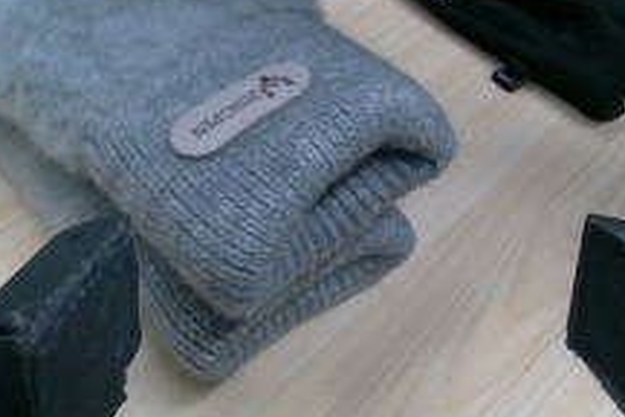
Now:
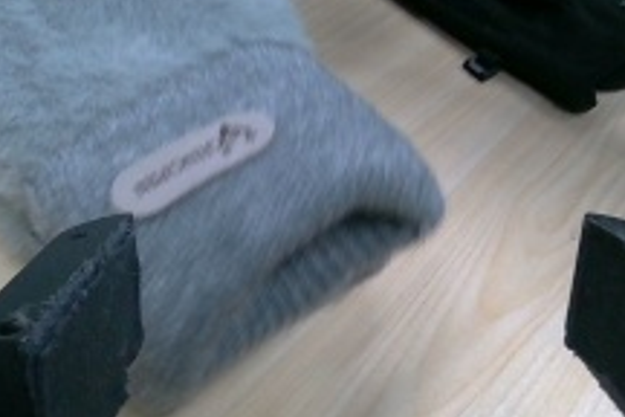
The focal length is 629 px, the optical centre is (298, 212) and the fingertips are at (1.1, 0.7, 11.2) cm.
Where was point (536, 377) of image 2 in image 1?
[565, 374]
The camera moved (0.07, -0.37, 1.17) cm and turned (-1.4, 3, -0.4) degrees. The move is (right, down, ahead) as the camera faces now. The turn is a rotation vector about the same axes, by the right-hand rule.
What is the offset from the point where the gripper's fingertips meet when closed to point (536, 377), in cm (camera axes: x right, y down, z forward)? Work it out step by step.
In image 1: (565, 374)
Lens distortion: small
Without the rotation = (565, 374) rotated by (1.4, -3, 0.4) degrees = (524, 356)
Shift in y = 356 - 377 = -21 px
Pixels from centre = 356 - 212 = 144 px
Depth = (focal length * move down - pixels from centre * move ahead) / shift = (629 * (-0.37) - 144 * 1.17) / (-21) = (-232.73 - 168.48) / (-21) = -401.21 / (-21) = 19.1 cm
Right of the camera = (x - centre x) * depth / focal length = (536 - 298) * 19.1 / 629 = 7.2 cm
Down from the camera = (y - centre y) * depth / focal length = (377 - 212) * 19.1 / 629 = 5.0 cm
Offset = (right, down, depth) - fingertips = (7.2, 5.0, 19.1) - (1.1, 0.7, 11.2) = (6.1, 4.3, 7.9) cm
Is that point where the fingertips would close? no
